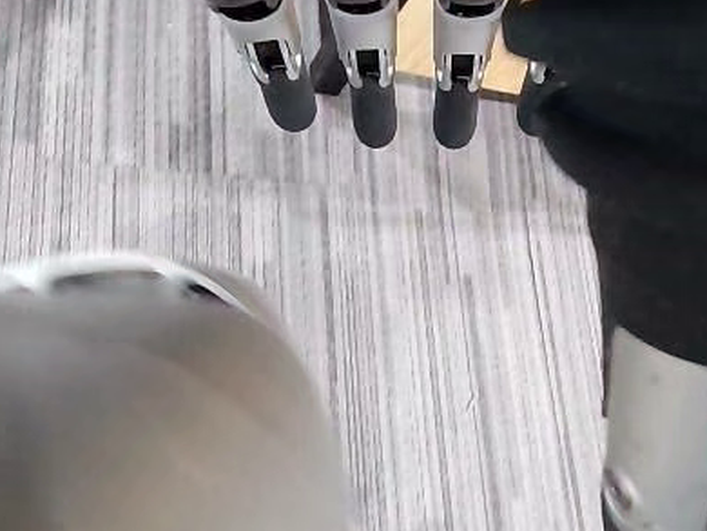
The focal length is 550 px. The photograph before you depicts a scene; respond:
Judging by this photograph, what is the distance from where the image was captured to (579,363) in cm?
72.1

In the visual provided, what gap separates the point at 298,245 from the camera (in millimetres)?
631

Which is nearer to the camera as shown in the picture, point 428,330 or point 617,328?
point 617,328

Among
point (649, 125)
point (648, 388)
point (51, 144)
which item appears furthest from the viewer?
point (51, 144)

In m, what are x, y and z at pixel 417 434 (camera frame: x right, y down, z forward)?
(0.076, 0.195, 0.626)

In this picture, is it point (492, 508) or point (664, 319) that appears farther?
point (492, 508)

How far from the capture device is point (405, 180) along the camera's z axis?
2.278ft

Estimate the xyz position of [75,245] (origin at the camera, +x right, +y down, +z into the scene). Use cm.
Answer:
(-26.0, -1.9, 56.3)

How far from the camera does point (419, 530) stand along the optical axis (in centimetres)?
60.1

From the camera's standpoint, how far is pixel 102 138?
23.29 inches

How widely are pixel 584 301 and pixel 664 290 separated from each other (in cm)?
74.4

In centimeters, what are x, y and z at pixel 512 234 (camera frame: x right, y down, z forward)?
(22.0, -4.3, 73.1)

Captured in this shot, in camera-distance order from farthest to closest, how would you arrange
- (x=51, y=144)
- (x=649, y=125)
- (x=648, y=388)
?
(x=51, y=144)
(x=648, y=388)
(x=649, y=125)

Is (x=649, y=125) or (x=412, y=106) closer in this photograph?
(x=649, y=125)

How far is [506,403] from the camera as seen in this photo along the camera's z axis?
0.672 meters

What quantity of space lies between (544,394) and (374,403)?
24.0 centimetres

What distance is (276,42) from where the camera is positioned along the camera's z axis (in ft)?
0.520

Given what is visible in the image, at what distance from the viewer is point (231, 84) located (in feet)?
2.130

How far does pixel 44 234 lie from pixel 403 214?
0.372 m

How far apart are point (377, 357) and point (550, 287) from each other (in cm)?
27.7

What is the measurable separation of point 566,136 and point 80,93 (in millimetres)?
620

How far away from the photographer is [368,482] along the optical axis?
1.953 ft

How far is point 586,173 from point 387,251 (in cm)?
59.5
